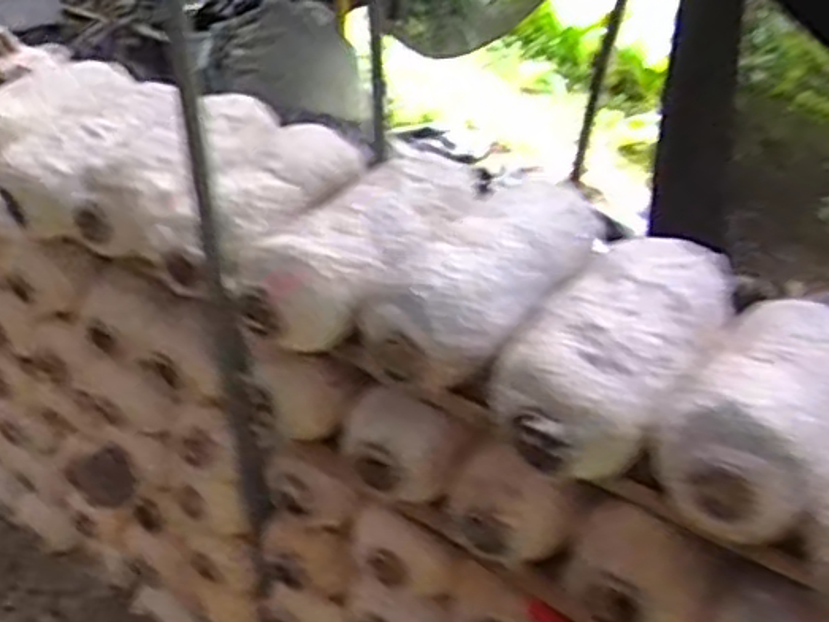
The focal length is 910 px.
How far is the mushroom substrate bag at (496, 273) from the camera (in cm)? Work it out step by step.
Opposite edges: (375, 376), (568, 184)
Real span: about 30.3 cm
Span in pixels = sqrt((568 - 375)^2 + (376 - 184)^2) = 272 px
Depth = focal length * real span / span in pixels = 910 * 30.3 / 272 = 101.4 cm
